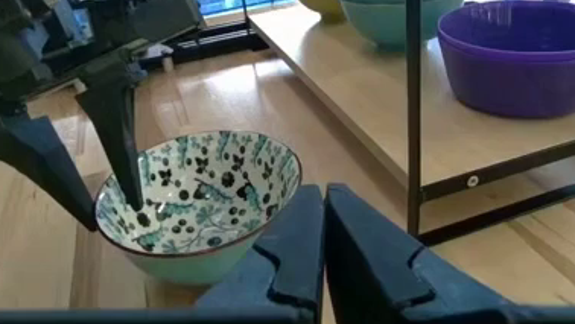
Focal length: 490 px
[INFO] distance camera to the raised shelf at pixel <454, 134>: 32cm.
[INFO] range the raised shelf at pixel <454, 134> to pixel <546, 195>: 7cm.
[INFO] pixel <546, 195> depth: 33cm.
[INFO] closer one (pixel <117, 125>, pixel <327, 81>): Pixel <117, 125>.
